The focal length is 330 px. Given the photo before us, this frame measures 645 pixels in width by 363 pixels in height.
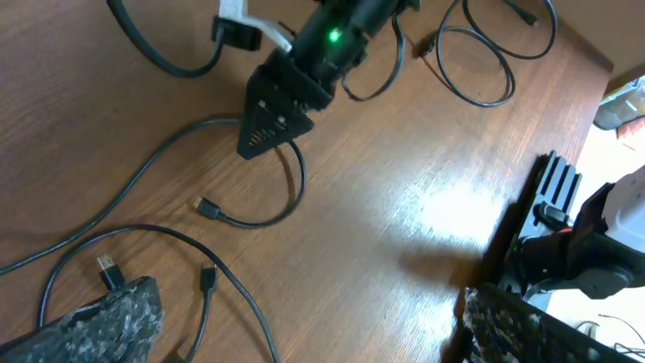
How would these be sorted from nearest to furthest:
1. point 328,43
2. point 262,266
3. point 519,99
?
point 328,43 < point 262,266 < point 519,99

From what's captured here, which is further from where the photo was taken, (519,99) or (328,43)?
(519,99)

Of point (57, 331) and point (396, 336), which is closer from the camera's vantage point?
point (57, 331)

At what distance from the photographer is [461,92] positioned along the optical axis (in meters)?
0.512

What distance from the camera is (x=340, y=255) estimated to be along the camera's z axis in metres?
0.369

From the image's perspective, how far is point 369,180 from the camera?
41.3 cm

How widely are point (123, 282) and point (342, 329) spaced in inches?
8.56

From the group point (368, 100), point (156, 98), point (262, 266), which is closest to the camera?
point (262, 266)

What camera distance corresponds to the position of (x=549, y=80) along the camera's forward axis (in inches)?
23.39

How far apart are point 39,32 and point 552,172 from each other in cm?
68.7

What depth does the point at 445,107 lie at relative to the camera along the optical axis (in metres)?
0.494

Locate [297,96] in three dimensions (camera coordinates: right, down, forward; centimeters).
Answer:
(-2.2, -7.3, 28.0)

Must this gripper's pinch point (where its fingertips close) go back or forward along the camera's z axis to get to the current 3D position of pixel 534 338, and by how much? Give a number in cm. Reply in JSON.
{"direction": "back", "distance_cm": 2.4}

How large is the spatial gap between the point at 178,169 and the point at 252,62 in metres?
0.172

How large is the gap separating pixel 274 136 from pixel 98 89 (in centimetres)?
21.8

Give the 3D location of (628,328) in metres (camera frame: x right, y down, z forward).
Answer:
(1.434, 0.685, 1.526)

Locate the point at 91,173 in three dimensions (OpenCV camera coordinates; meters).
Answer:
(-0.232, -0.008, 0.324)

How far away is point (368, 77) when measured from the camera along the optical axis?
1.542 ft

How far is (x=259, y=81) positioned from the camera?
10.65 inches

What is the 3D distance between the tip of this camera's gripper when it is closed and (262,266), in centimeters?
26.0

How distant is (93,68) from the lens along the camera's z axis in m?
0.360

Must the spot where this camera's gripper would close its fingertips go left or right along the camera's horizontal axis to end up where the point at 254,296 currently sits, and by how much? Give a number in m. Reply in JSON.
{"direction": "left", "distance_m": 0.068}

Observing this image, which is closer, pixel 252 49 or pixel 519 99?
pixel 252 49

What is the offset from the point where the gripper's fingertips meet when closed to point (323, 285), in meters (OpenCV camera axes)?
(0.001, 0.078, 0.257)

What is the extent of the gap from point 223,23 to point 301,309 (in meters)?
0.284

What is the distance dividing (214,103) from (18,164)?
0.195 meters

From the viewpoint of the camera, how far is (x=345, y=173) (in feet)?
1.332
